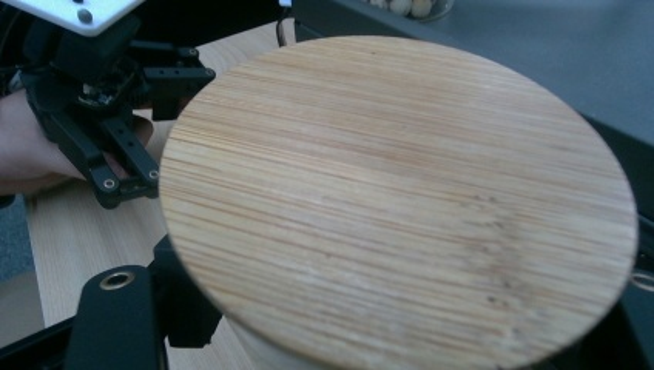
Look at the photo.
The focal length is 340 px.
> Which is the far one, pixel column 48, row 272 or pixel column 50, row 100? Use a full sentence.
Of pixel column 48, row 272 and pixel column 50, row 100, the more distant from the viewpoint is pixel column 48, row 272.
> Which is the far one, pixel column 114, row 252 or pixel column 398, row 165? Use a full sentence.
Of pixel column 114, row 252 and pixel column 398, row 165, the more distant from the viewpoint is pixel column 114, row 252.
> Which is the far one, pixel column 424, row 173 or pixel column 54, row 265? Use a full sentence.
Of pixel column 424, row 173 and pixel column 54, row 265, the more distant from the viewpoint is pixel column 54, row 265.
> In this image, is pixel column 51, row 264 over 15 centimeters away from the camera? Return a boolean.
True
> How far would I have to move to get from pixel column 54, row 265 to pixel column 398, row 165 in a straight line? Use a full sentence.
The distance from pixel column 54, row 265 to pixel column 398, row 165 is 28.7 centimeters.
